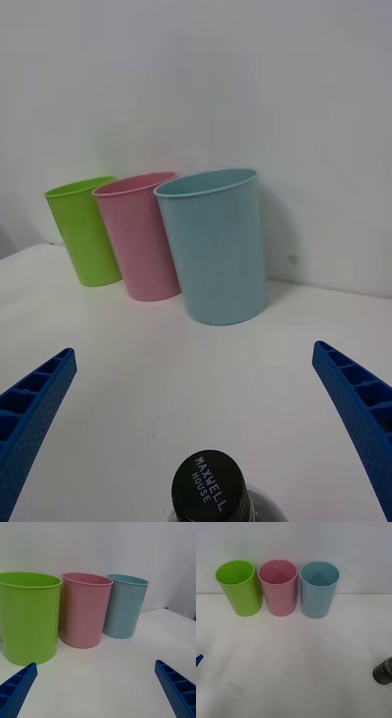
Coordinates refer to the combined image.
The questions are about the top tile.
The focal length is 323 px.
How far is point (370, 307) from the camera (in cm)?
49.5
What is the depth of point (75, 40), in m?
0.654
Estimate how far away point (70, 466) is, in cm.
34.0
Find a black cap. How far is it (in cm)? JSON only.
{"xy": [209, 487], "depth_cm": 12.4}
